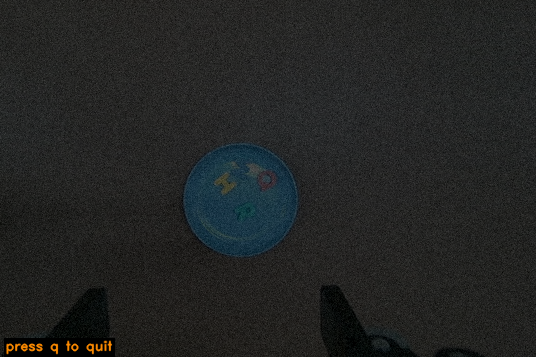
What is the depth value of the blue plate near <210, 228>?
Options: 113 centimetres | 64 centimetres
64 centimetres
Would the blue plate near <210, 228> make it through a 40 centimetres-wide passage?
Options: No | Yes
Yes
